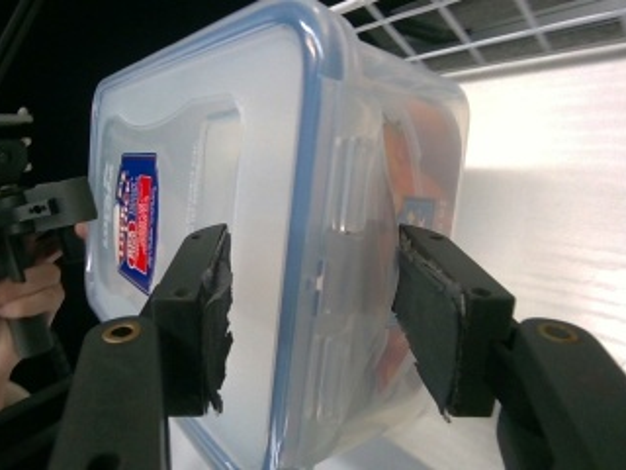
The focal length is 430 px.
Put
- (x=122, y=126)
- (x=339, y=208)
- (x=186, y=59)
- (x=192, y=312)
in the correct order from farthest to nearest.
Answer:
(x=122, y=126) > (x=186, y=59) > (x=339, y=208) > (x=192, y=312)

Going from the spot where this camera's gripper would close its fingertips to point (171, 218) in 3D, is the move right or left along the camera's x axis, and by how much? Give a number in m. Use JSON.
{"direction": "left", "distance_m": 0.060}

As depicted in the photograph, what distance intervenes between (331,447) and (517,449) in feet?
0.160

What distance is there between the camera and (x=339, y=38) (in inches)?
3.48

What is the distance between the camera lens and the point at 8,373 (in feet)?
0.945

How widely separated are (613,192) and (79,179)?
1.090ft

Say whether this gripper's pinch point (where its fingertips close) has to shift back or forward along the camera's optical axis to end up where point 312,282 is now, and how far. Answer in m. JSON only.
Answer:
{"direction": "back", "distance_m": 0.024}

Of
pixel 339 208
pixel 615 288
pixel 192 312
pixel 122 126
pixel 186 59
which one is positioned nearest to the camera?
pixel 192 312

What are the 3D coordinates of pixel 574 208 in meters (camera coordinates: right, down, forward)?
(0.182, -0.018, 0.313)

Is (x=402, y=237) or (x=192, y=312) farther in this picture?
(x=402, y=237)

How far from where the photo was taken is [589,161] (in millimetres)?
313

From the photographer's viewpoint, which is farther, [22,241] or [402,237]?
[22,241]

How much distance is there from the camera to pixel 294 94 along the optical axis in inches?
3.67

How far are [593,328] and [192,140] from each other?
27.5 cm

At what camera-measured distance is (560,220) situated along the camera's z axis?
317 mm

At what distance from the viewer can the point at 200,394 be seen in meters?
0.076

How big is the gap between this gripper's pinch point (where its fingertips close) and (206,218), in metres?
0.053

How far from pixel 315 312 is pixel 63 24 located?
1173mm

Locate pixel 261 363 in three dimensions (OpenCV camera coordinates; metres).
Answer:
(-0.012, 0.028, 0.094)

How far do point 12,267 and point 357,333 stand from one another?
0.749 feet

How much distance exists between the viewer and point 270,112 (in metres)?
0.103

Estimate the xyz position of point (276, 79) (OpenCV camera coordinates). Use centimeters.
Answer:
(-0.9, -3.6, 9.9)

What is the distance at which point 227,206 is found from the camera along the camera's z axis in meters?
0.129

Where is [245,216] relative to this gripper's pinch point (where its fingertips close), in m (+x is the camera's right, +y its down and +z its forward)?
(-0.017, -0.011, 0.001)

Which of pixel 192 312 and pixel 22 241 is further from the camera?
pixel 22 241

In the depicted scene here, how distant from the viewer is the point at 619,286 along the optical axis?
0.285m

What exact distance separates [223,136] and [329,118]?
58mm
